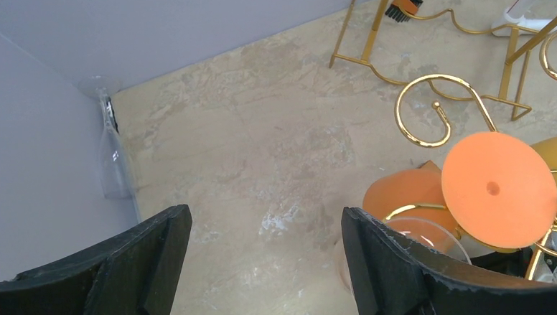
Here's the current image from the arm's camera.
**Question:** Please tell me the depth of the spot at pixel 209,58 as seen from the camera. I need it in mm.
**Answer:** 610

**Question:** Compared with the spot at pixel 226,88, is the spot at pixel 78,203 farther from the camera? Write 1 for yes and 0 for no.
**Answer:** 0

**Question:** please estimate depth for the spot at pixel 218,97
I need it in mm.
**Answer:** 587

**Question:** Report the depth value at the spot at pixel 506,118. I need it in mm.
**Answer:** 543

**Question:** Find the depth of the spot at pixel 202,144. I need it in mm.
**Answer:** 566

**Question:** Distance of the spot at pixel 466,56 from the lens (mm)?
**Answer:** 577

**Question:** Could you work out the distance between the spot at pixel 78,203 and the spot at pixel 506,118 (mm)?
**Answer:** 712

